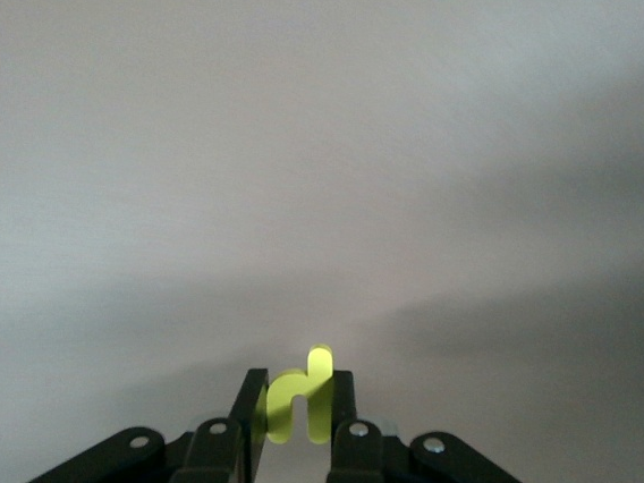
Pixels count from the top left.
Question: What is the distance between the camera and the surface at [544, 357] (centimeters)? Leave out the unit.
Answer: 21.9

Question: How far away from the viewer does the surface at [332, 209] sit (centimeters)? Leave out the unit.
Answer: 22.1

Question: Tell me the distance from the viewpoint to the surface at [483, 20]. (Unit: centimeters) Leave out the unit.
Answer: 21.0

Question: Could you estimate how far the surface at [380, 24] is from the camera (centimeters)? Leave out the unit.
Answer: 21.3

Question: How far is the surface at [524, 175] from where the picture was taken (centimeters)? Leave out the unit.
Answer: 21.4

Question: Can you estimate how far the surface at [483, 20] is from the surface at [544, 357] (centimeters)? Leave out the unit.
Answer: 16.9

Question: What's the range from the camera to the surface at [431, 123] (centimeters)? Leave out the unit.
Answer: 21.5

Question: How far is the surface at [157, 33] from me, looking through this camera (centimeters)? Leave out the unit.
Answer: 22.0

